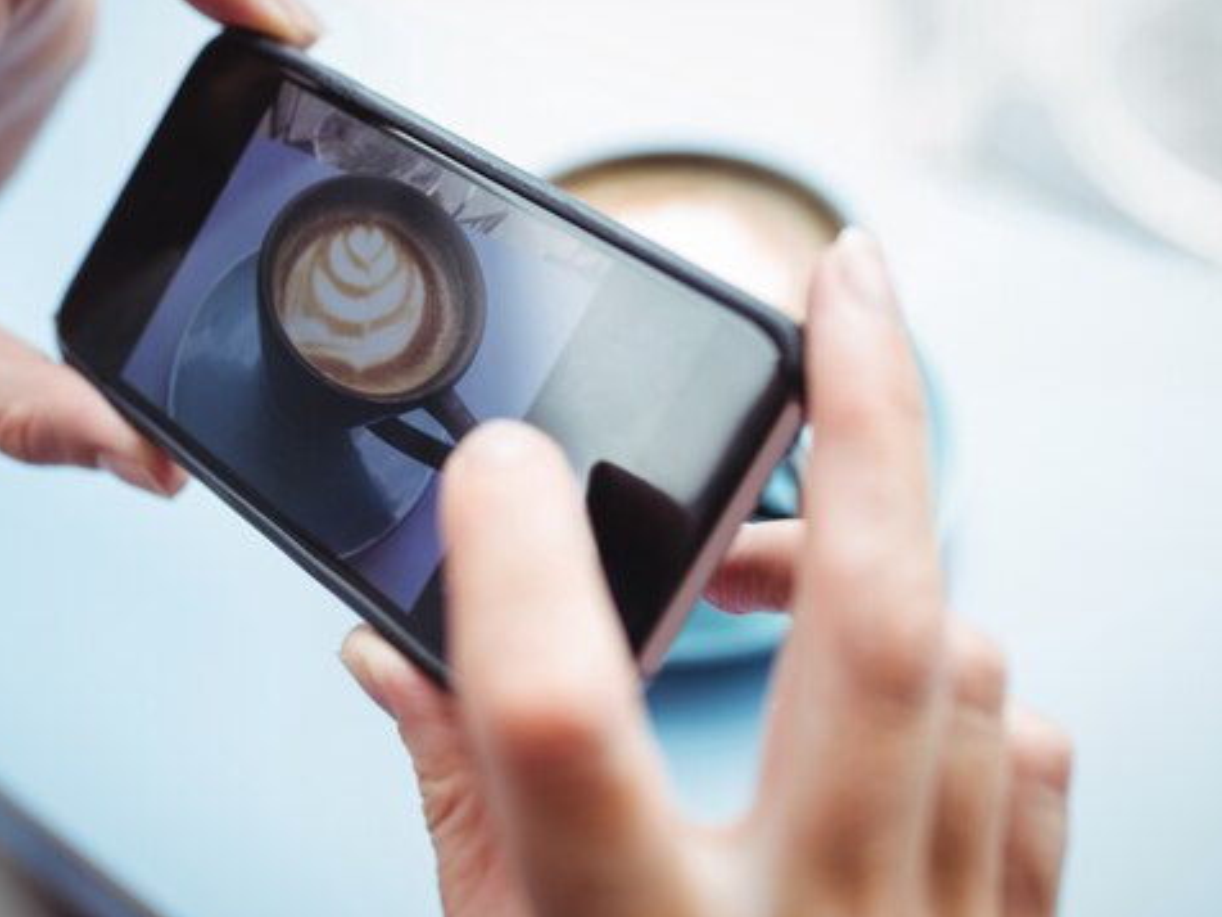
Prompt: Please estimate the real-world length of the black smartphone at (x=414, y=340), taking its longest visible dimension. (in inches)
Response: 5.1

